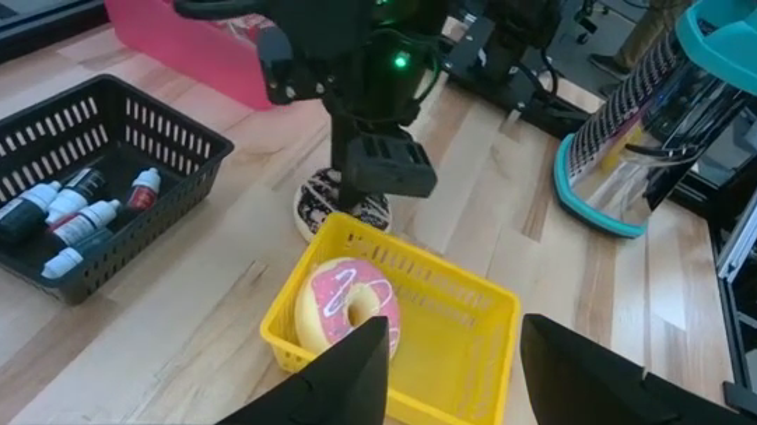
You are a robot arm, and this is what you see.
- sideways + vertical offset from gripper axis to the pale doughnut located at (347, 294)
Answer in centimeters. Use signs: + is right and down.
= [-5.8, 6.8]
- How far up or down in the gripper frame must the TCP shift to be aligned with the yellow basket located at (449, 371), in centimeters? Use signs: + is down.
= 14.6
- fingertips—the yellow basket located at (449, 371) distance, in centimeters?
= 24.8
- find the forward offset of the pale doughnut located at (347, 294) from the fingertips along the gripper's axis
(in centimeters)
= 17.0
